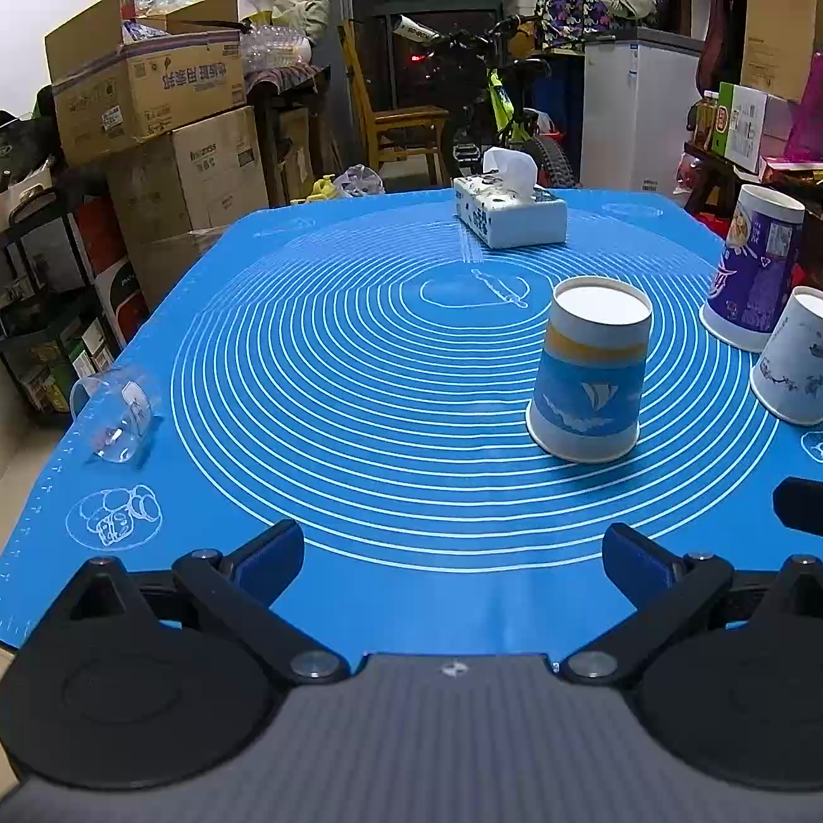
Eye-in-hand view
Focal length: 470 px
Q: In standard image coordinates, is the x value of the blue-and-white paper cup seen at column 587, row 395 less than half the image width?
A) no
B) yes
A: A
Q: Scanning sideways across the image, starting from which edge, left or right, would the blue-and-white paper cup turn up sooner?
A) left
B) right
A: B
